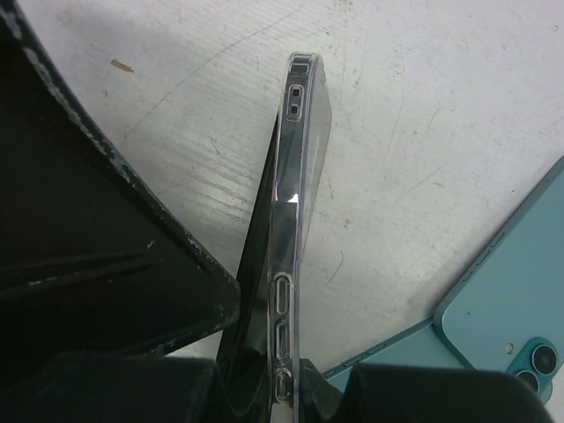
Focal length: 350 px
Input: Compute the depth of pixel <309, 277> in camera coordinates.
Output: 18.0cm from the camera.
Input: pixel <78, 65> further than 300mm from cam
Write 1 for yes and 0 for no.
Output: 0
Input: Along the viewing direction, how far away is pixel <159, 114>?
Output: The camera is 17.6cm from pixel <159, 114>.
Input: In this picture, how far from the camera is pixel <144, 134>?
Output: Looks like 17.4cm.
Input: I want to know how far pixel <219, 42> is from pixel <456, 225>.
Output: approx 16.5cm
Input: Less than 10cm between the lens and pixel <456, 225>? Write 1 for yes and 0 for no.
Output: 0
